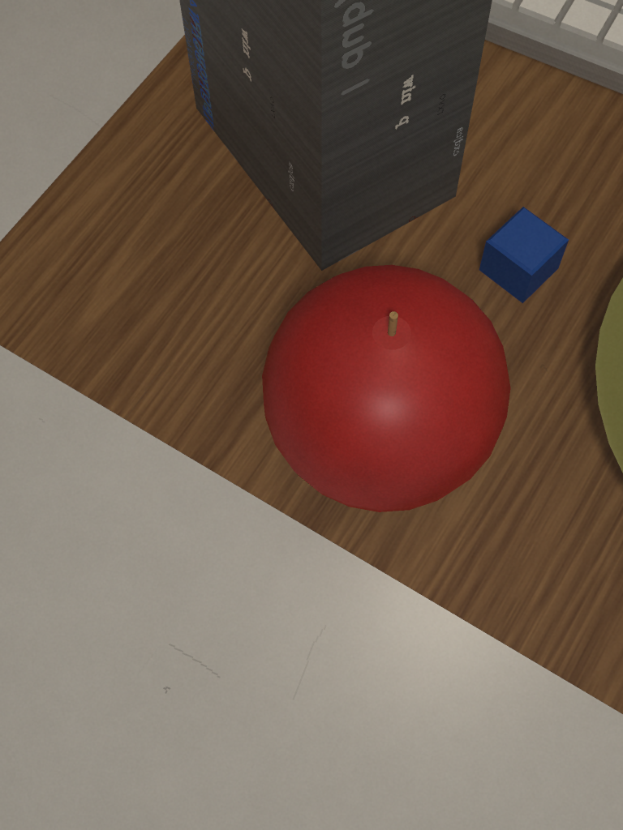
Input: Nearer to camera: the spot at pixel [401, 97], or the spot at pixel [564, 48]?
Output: the spot at pixel [401, 97]
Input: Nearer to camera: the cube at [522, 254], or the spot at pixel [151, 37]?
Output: the cube at [522, 254]
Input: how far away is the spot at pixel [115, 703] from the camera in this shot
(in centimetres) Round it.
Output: 35 cm
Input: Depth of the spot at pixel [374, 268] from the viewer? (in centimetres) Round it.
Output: 34 cm
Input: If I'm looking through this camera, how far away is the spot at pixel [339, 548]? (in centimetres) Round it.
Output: 37 cm
